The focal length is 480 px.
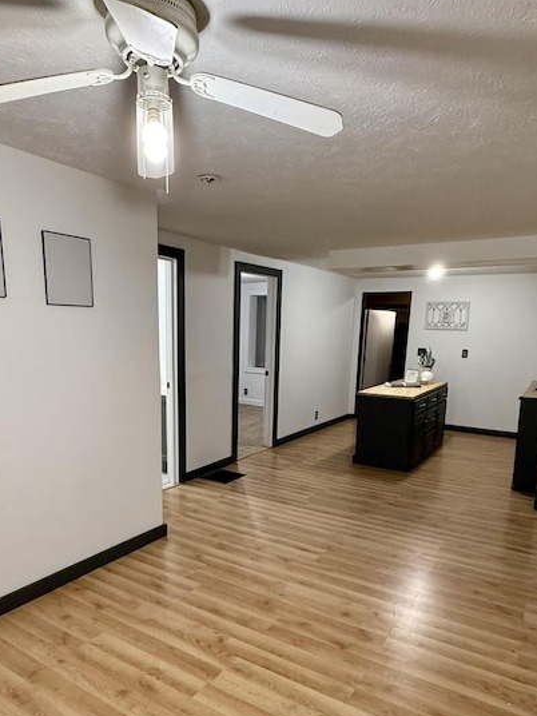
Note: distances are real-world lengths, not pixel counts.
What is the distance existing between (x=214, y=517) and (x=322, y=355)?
366 centimetres

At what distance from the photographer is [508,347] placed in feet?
22.4

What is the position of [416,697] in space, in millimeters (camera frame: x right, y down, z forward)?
(636, 1463, 1849)

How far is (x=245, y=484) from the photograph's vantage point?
461 cm

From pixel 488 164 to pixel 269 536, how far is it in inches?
105

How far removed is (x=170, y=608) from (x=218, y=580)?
0.39 meters

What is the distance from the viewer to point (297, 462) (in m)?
5.35

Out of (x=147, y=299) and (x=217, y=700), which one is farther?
(x=147, y=299)

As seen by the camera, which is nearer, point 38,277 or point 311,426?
point 38,277

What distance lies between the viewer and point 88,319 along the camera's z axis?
281 centimetres

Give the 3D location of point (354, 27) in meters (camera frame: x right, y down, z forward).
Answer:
(0.23, -0.85, 1.41)

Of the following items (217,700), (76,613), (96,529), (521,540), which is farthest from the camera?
(521,540)

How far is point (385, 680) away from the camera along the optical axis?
1953mm

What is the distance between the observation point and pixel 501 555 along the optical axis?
10.5ft

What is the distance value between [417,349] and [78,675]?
6.47 meters

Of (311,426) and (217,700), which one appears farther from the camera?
(311,426)

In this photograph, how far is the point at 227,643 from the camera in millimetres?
2182

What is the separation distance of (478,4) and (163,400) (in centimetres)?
381

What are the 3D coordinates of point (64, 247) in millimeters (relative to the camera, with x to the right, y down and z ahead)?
(-1087, -560, 2669)

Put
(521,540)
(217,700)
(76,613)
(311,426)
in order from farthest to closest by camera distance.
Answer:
(311,426), (521,540), (76,613), (217,700)

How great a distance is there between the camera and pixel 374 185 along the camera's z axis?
2.79 metres

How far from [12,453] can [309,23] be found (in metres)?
2.23

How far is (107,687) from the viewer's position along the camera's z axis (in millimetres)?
1870
